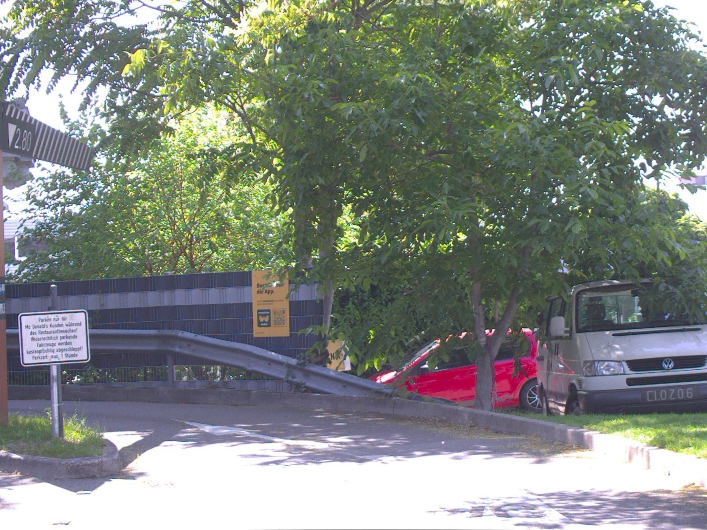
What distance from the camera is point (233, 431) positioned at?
15.8 meters

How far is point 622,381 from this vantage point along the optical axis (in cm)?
1615

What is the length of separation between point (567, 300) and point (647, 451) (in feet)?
15.7

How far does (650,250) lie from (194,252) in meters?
12.6

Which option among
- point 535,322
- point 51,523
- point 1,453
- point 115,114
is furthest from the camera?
point 115,114

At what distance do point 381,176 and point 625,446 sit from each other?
582 cm

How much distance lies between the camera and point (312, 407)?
1765 cm

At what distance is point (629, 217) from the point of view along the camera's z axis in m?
17.4

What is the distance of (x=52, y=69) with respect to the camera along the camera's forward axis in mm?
19627

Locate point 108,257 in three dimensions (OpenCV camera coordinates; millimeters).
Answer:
(-4453, -140, 27508)

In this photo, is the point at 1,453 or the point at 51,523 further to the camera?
the point at 1,453

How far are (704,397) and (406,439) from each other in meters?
3.51

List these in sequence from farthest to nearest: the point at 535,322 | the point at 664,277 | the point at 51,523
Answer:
the point at 535,322, the point at 664,277, the point at 51,523

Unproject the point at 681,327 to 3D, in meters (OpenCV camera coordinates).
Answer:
(3.61, 0.68, 16.61)

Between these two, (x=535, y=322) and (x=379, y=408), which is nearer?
(x=379, y=408)

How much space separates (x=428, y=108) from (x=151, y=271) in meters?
10.1

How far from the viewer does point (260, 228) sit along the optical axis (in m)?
25.3

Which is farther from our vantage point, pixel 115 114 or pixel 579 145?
pixel 115 114

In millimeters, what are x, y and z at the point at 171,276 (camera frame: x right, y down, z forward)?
(-2927, 177, 24381)

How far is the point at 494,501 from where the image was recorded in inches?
411

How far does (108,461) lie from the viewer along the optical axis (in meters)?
12.5

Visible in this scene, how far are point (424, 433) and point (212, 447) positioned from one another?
6.83 feet

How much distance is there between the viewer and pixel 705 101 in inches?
742
